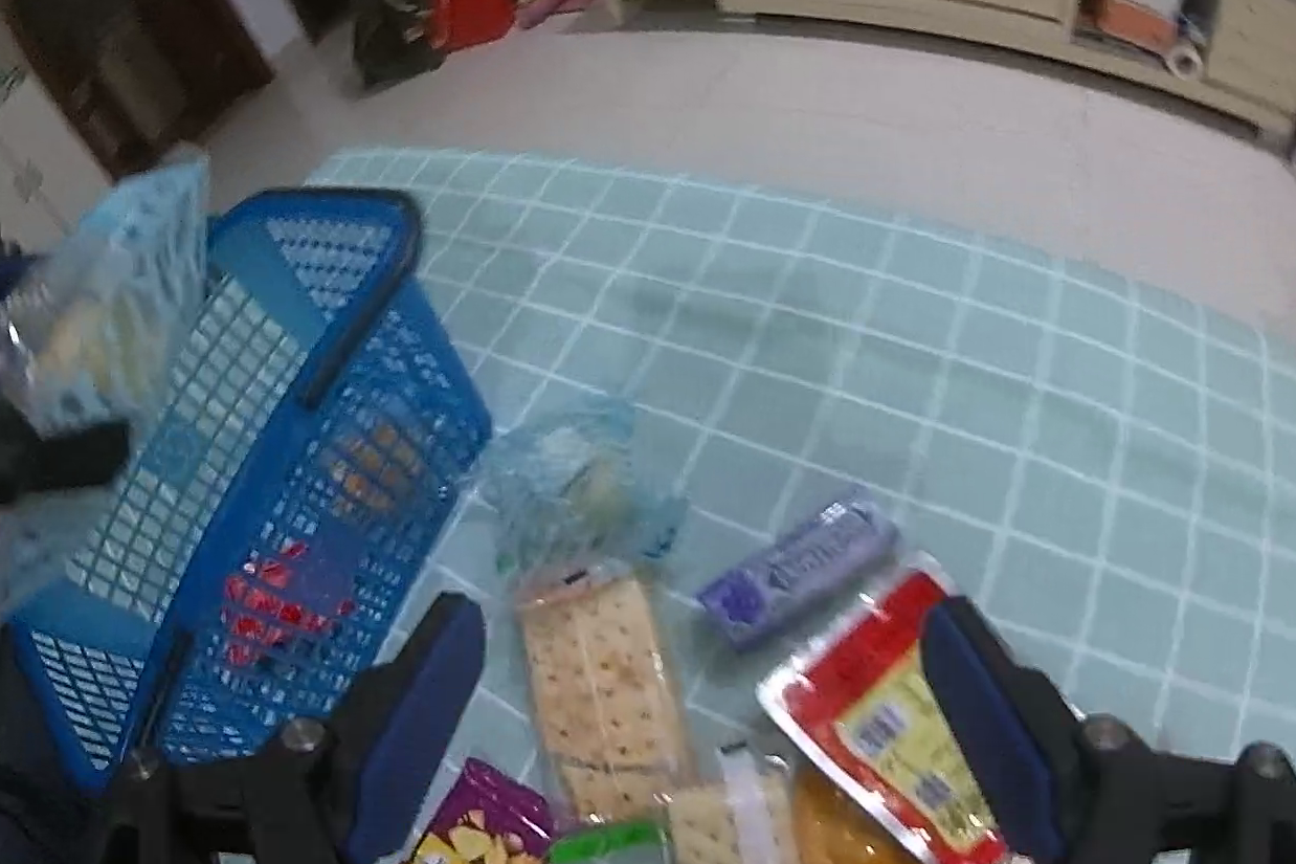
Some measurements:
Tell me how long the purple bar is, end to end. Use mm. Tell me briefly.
I'd put the purple bar at 71 mm.
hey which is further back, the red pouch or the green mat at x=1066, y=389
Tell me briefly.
The green mat is further.
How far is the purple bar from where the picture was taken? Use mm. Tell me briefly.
Somewhere near 204 mm.
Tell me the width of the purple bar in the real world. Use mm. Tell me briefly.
roughly 27 mm
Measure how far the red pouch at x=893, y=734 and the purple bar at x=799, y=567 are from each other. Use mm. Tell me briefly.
That's roughly 63 mm.
